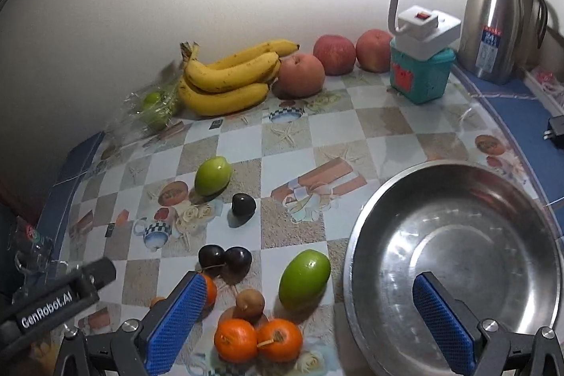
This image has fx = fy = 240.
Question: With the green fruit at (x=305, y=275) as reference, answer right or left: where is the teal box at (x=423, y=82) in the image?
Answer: Right.

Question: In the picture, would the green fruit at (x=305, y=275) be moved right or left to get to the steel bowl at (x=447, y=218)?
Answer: Right.

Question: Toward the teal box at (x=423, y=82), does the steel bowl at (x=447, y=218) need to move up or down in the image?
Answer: Up.

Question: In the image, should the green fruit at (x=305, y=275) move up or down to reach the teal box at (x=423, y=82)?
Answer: Up.

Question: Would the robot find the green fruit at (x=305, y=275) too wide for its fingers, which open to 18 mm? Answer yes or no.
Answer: Yes.

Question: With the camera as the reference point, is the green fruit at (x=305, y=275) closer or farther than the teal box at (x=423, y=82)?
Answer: Closer.

